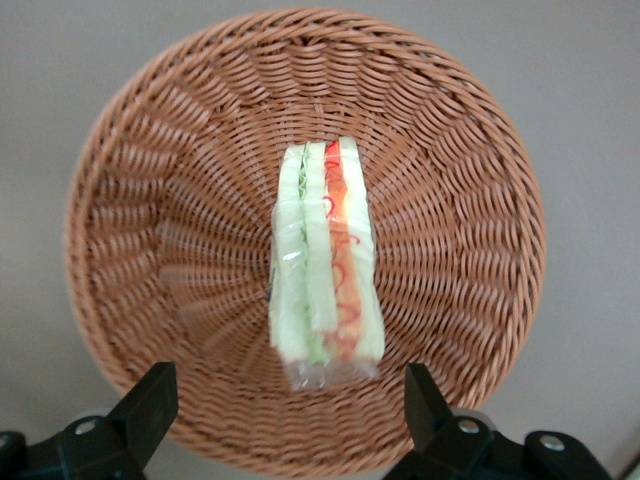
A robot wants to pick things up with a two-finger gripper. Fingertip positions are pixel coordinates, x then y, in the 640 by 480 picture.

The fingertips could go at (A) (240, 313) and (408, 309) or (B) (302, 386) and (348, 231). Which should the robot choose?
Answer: A

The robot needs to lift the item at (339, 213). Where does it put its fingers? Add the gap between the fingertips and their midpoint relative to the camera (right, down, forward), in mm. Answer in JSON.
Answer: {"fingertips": [[256, 315], [391, 300]], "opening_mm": 67, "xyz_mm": [0, 31, 191]}

